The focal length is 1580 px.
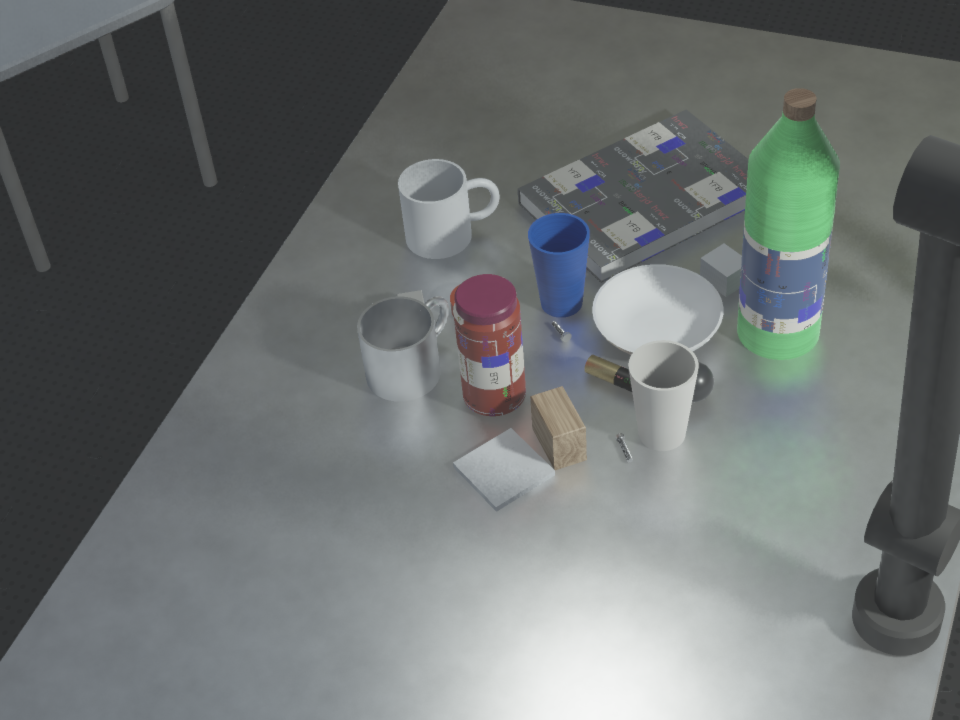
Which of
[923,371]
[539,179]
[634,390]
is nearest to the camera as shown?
[923,371]

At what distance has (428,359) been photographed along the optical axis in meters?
1.653

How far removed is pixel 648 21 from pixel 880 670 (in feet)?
3.367

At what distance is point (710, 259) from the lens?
5.743 ft

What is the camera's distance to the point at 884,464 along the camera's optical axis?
1574 mm

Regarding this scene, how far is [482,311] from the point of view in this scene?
60.91 inches

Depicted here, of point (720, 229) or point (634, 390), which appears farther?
point (720, 229)

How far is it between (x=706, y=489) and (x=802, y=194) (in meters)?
0.303

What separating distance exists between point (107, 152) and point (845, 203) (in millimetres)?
1927

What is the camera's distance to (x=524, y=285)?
1.786m

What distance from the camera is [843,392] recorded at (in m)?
1.643

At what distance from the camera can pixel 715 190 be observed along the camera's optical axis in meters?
1.839

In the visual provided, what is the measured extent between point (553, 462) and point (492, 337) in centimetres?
14.2

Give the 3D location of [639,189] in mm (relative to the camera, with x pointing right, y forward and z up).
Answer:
(186, 1849, 199)

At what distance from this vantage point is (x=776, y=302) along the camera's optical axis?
5.320ft

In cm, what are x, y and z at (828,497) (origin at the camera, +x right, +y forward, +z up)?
(34.1, 155.0, -13.5)

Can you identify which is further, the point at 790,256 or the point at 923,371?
the point at 790,256
